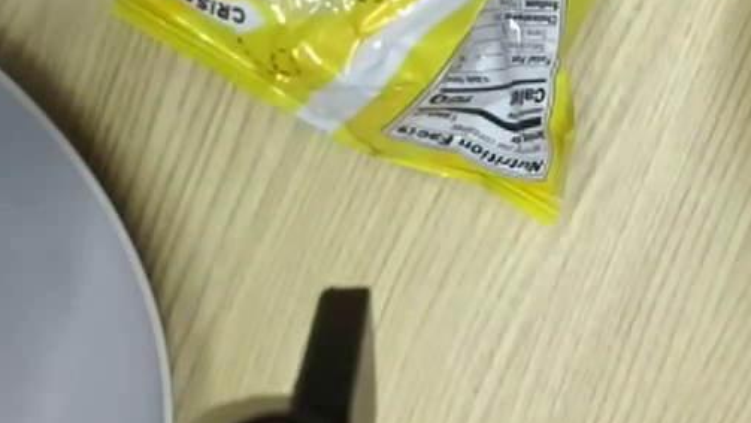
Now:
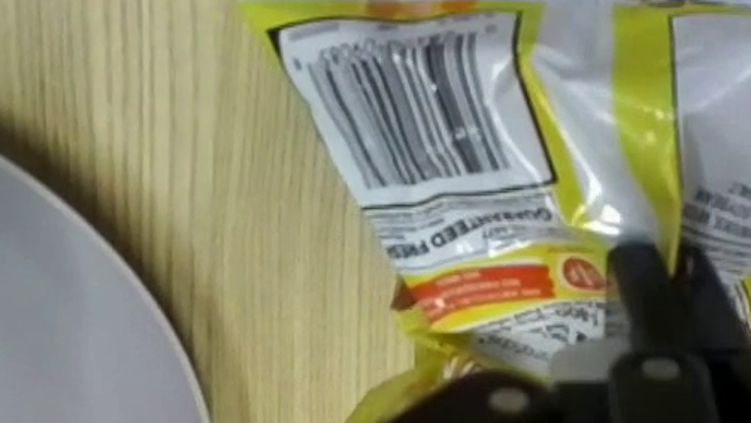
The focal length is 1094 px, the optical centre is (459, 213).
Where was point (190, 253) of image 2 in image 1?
[201, 283]
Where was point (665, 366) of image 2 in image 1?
on the gripper
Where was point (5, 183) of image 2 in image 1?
[42, 157]
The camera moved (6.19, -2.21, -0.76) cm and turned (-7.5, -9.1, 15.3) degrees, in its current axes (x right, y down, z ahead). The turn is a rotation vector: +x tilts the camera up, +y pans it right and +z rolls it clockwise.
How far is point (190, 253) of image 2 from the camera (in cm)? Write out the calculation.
In image 1: (201, 283)
Lens distortion: small
Corrected for the turn = (201, 283) rotated by (7.5, 9.1, -15.3) degrees = (386, 182)
Shift in x = 386 − 190 = 196 px
Pixels from centre = 386 − 459 = -73 px
Depth = (focal length × move right − pixels from centre × move ahead) / shift = (1094 × 6.19 − (-73) × (-0.76)) / 196 = (6771.86 − 55.48) / 196 = 6716.38 / 196 = 34.3 cm
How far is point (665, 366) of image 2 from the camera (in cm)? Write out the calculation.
In image 1: it moves with the camera, so can't triangulate
Depth ≈ 12.7 cm
